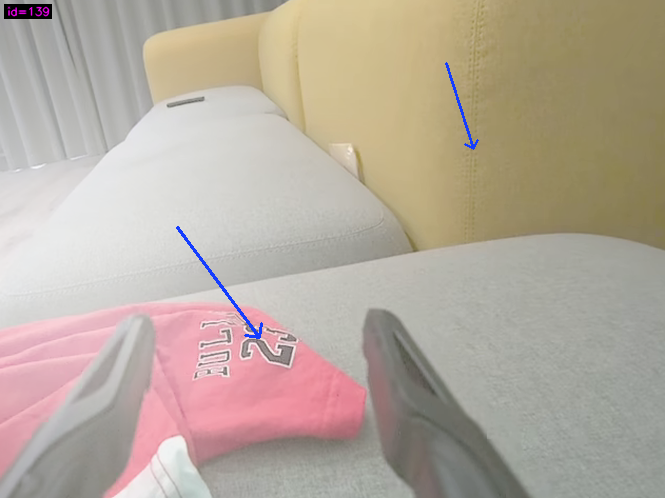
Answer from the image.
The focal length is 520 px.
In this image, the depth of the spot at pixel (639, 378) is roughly 11 inches.
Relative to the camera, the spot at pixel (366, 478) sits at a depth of 9 inches.
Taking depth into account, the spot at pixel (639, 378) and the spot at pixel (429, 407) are 10 inches apart.
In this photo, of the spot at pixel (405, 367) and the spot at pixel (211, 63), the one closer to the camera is the spot at pixel (405, 367).
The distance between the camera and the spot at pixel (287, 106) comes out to 71 inches.
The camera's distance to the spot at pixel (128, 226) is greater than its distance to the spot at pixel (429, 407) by 23 inches.
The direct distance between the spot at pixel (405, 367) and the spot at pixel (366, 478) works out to 6 inches.
